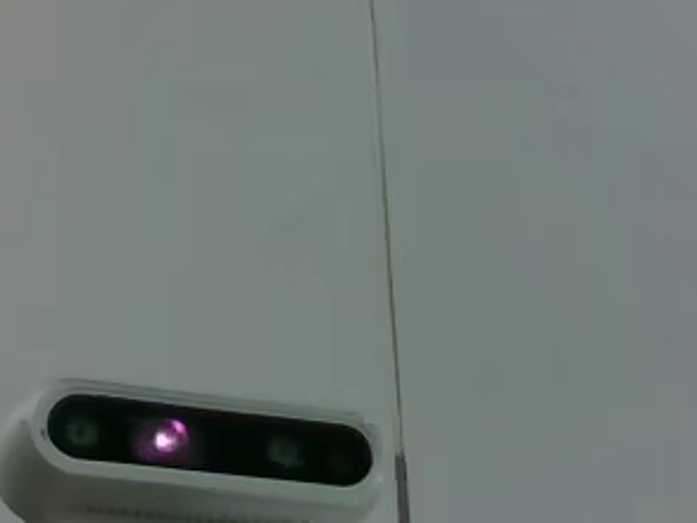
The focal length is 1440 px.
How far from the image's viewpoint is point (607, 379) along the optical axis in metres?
0.80

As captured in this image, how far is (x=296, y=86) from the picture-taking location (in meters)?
0.79

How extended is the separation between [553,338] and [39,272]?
0.28 m

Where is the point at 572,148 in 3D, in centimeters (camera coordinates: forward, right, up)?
(80.2, 12.4, 6.2)

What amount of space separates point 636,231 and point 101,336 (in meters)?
0.30

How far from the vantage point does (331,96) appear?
0.79 m

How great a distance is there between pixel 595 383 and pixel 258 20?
27.3 centimetres

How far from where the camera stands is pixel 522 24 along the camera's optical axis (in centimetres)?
80.0

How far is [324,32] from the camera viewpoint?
790mm

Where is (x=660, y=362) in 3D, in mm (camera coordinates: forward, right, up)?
(806, 174, -57)

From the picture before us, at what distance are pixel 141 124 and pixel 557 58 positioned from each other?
0.756 feet

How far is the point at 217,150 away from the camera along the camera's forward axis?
0.79 m

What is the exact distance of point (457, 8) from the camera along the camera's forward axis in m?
0.80

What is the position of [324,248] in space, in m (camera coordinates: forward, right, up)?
(0.789, -0.013, 0.007)

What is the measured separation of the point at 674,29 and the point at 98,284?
13.59 inches

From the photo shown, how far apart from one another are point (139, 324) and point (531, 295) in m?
0.22

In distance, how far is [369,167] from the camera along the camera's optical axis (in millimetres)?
792

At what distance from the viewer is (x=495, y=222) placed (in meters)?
0.80
